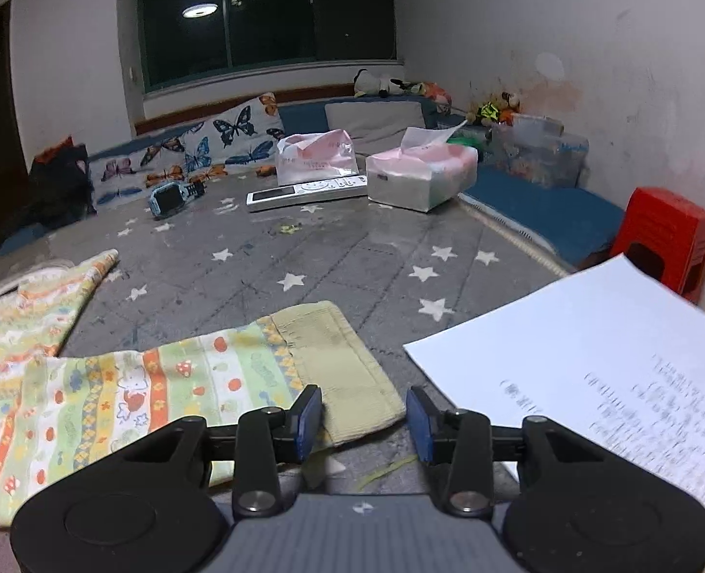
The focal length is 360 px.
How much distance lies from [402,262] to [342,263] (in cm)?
5.0

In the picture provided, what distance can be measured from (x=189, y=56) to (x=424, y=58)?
5.984ft

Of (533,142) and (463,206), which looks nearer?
(463,206)

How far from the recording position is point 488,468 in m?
0.063

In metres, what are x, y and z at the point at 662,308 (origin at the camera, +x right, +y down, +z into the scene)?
(0.262, 0.014, 0.222)

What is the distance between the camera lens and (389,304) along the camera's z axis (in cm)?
24.9

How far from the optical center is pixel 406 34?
2.475m

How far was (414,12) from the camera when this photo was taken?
2.254m

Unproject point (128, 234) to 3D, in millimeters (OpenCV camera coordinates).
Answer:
(-309, -75, 426)

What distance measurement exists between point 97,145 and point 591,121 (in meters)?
2.720

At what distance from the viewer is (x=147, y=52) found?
2013 mm

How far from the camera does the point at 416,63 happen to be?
2.505 metres

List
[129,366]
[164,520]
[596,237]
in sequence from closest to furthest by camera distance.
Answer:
[164,520] < [129,366] < [596,237]

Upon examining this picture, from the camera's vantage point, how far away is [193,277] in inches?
11.94

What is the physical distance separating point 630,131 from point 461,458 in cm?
172.3

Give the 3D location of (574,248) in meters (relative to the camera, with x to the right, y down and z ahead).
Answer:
(0.729, -0.136, 1.026)

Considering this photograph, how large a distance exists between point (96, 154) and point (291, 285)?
2197 mm

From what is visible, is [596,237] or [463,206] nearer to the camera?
[463,206]

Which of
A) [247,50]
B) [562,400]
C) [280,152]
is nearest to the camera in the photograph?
[562,400]

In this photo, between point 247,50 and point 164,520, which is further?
point 247,50

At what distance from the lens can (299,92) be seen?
224.1cm

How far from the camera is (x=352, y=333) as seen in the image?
0.215 m

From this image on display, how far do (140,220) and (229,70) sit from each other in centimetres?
256.5
